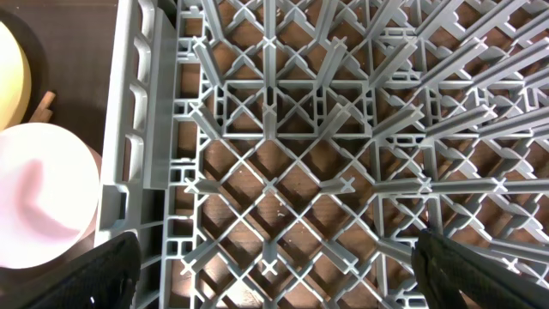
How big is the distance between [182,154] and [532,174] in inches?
13.49

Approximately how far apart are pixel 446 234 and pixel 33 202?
40.1 cm

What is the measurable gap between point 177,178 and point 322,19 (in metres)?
0.203

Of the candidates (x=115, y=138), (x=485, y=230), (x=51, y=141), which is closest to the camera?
(x=115, y=138)

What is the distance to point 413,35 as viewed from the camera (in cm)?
29.2

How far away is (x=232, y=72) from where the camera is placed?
28.5 centimetres

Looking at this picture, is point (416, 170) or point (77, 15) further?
point (77, 15)

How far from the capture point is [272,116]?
26.4 centimetres

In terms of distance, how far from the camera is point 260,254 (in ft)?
0.851

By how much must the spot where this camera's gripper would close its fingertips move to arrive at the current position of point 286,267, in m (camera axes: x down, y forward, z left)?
(0.072, 0.165, -0.014)

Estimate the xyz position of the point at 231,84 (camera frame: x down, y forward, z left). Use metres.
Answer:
(-0.069, 0.282, 0.041)

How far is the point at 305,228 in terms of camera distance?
27.4 centimetres

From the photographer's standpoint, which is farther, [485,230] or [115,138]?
[485,230]

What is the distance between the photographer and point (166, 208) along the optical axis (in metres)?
0.259

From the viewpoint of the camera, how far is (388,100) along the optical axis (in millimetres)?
284

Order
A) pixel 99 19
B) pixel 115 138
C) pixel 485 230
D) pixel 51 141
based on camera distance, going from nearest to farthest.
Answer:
pixel 115 138 < pixel 51 141 < pixel 485 230 < pixel 99 19

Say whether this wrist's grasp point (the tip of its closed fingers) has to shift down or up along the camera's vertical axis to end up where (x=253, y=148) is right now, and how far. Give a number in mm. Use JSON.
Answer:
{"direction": "up", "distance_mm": 39}

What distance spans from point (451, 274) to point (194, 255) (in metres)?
0.165

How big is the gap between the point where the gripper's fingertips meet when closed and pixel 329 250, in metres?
0.153

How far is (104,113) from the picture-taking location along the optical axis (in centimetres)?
28.7

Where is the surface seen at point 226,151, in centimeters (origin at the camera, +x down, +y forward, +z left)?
(-0.2, 28.2, 4.6)

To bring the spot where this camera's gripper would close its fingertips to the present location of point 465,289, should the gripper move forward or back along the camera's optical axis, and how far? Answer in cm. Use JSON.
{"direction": "back", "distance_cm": 2.4}

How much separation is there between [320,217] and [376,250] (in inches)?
2.34

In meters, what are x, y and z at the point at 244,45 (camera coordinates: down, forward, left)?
(-0.116, 0.298, 0.030)

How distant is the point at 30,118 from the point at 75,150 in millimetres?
90

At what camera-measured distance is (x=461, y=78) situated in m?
0.286

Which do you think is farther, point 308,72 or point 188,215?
point 308,72
